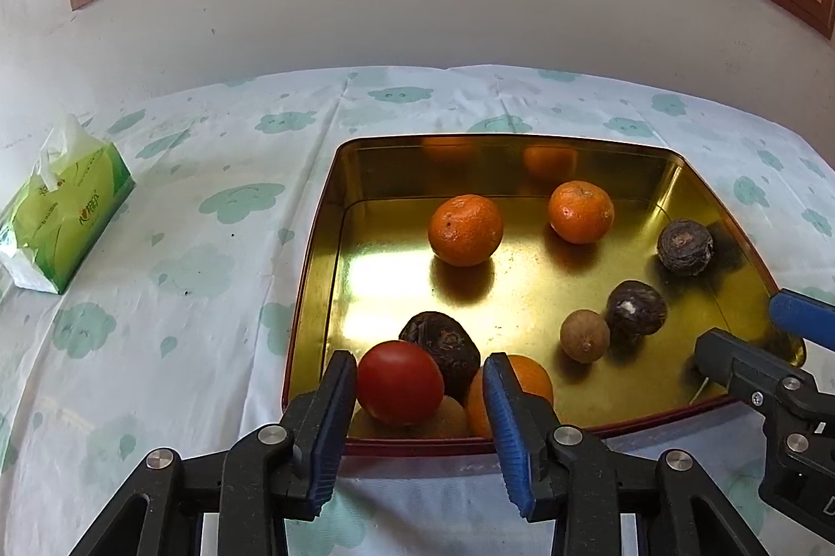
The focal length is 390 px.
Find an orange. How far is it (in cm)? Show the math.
Position in the image: (466, 225)
Endpoints: (429, 243), (502, 218)
Span in pixels = √((502 − 429)² + (243 − 218)²) = 77 px
True span ≈ 4.2 cm
Distance = focal length × true span / span in pixels = 390 × 4.2 / 77 = 21.3 cm
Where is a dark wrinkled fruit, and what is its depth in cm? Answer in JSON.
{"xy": [685, 242], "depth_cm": 19.7}
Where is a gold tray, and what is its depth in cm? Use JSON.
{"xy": [371, 270], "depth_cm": 21.8}
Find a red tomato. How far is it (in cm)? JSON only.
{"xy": [400, 384], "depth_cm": 12.4}
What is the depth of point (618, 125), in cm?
35.0
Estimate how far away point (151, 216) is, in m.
0.26
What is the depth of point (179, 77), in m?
0.55
